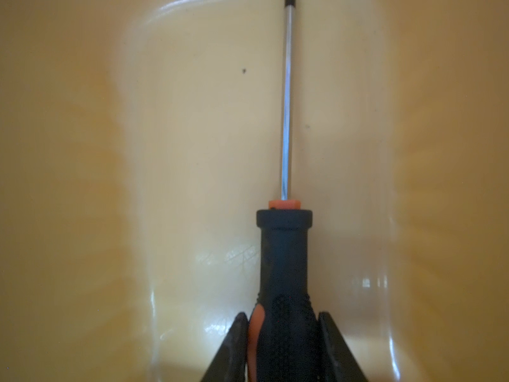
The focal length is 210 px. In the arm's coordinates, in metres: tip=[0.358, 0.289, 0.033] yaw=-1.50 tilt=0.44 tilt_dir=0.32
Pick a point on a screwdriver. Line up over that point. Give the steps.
Screwdriver: at (283, 264)
Going straight down, the gripper lands at: (281, 322)
Error right in the image ≈ 0.002 m
Error up in the image ≈ 0.026 m
Image right, in the arm's axes = (cos(yaw), sin(yaw)) = (cos(-1.50), sin(-1.50)) = (0.071, -0.997)
Image up, in the arm's axes = (-sin(yaw), cos(yaw)) = (0.997, 0.071)
Move = error right × image right + error up × image up = 0.002 × (0.071, -0.997) + 0.026 × (0.997, 0.071) = (0.026, 0.000) m
Target = tip + move = (0.358, 0.289) + (0.026, 0.000) = (0.384, 0.289) m
Length of the move = √(0.026² + 0.000²) = 0.026 m
Already lined up (within 0.02 m)? 0.026 ≥ 0.02, so no
